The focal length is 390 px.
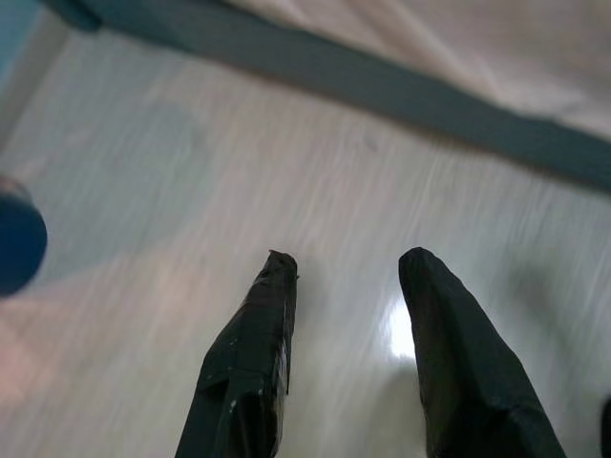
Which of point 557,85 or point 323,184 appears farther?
point 323,184

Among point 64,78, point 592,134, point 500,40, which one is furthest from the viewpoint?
point 64,78

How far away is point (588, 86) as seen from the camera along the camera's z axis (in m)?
0.432

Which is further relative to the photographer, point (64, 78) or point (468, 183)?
point (64, 78)

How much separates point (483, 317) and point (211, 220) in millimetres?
687

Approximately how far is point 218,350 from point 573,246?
0.681 m

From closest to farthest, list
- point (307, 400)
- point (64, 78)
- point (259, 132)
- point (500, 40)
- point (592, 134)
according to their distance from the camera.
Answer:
point (500, 40)
point (592, 134)
point (307, 400)
point (259, 132)
point (64, 78)

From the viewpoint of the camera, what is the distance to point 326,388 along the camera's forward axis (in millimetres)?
624

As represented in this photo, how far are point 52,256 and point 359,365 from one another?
64.1 centimetres

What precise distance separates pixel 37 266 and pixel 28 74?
43.0 centimetres

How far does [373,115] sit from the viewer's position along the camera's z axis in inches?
27.56

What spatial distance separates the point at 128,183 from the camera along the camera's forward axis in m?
0.787

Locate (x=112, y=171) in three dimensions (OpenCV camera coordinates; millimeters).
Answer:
(-413, -117, 808)

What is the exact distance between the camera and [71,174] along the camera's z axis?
32.46 inches

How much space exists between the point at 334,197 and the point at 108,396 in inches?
21.31

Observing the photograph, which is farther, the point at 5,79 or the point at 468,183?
the point at 5,79

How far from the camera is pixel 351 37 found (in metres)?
0.507

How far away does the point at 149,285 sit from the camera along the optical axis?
28.53 inches

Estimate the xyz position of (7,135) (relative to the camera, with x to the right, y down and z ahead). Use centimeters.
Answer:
(-66.5, -20.0, 84.8)

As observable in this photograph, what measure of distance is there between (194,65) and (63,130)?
32.9cm

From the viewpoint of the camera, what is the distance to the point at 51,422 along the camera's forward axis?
708 millimetres

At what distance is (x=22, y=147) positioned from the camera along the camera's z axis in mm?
860

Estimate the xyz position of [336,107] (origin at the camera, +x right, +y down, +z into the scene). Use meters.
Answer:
(0.048, -0.221, 0.717)
